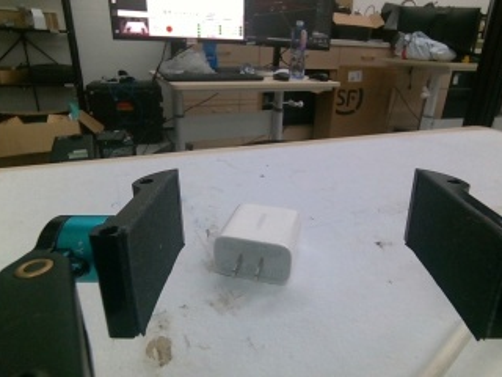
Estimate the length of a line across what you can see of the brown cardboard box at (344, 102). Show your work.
True size ≈ 61.8 cm
Edge pixels: (317, 102), (391, 102)
Size in the image = 391 - 317 = 74 px
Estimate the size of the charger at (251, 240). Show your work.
True size ≈ 4.6 cm
Edge pixels: (219, 235), (296, 249)
Size in the image = sqrt((296 - 219)^2 + (249 - 235)^2) = 78 px
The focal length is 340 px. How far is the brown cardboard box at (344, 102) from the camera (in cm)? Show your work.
Depth = focal length * true size / size in the image = 340 * 61.8 / 74 = 283.9 cm
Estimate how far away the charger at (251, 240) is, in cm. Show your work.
Depth = focal length * true size / size in the image = 340 * 4.6 / 78 = 20.1 cm
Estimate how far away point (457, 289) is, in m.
0.087
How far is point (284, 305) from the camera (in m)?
0.191
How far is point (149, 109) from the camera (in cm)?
263.0
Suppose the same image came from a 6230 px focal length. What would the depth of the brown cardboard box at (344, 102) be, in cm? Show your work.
Depth = focal length * true size / size in the image = 6230 * 61.8 / 74 = 5202.9 cm
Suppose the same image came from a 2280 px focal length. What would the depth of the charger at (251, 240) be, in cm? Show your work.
Depth = focal length * true size / size in the image = 2280 * 4.6 / 78 = 134.5 cm
